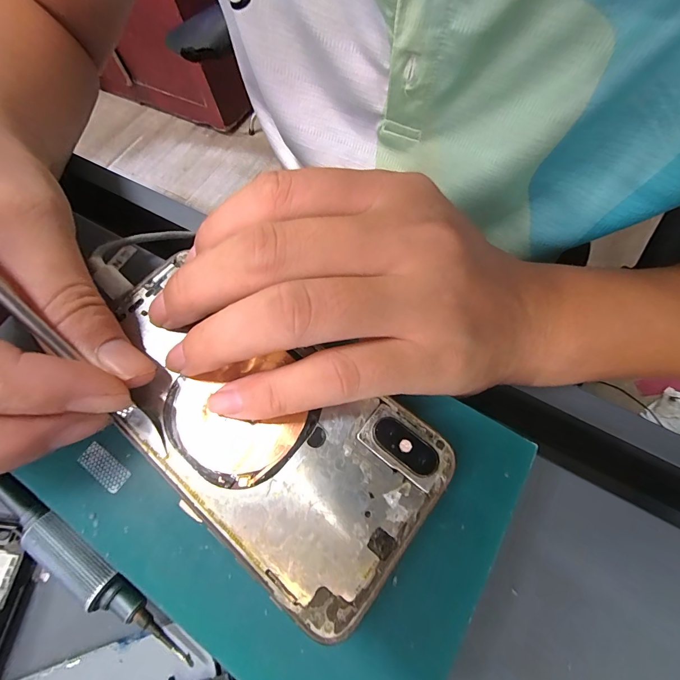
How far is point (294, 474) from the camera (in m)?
0.115
